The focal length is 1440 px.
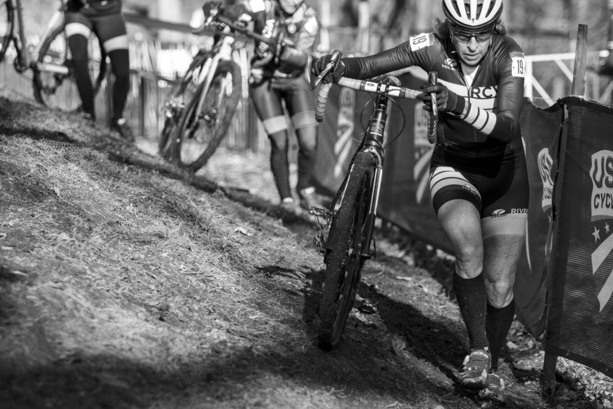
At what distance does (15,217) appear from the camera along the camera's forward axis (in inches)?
354

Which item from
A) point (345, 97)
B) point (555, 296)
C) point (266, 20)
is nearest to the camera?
point (555, 296)

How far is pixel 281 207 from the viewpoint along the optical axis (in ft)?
50.7

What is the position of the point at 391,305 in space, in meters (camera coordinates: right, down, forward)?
(0.69, 0.81, 11.65)

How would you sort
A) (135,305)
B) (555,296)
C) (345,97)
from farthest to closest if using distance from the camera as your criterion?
1. (345,97)
2. (555,296)
3. (135,305)

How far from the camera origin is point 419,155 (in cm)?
1485

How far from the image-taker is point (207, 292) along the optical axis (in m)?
9.16

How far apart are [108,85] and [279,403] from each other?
15.3m

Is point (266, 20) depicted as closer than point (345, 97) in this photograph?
Yes

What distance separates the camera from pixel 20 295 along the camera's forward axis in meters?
7.41

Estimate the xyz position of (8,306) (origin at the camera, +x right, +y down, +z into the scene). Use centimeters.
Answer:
(-148, 51, 719)

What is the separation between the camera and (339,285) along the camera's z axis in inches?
323

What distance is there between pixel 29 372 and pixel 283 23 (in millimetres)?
8380

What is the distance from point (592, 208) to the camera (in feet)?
29.5

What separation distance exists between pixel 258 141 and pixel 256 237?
13923 mm

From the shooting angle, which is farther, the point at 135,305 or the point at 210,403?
the point at 135,305

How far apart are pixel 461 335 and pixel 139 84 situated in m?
14.7

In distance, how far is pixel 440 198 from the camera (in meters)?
8.60

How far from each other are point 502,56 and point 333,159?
1050 centimetres

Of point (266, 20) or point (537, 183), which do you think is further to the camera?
point (266, 20)

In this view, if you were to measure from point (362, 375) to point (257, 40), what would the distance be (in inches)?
254

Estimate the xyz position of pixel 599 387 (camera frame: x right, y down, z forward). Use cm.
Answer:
(202, 126, 995)

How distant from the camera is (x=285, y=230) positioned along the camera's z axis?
524 inches
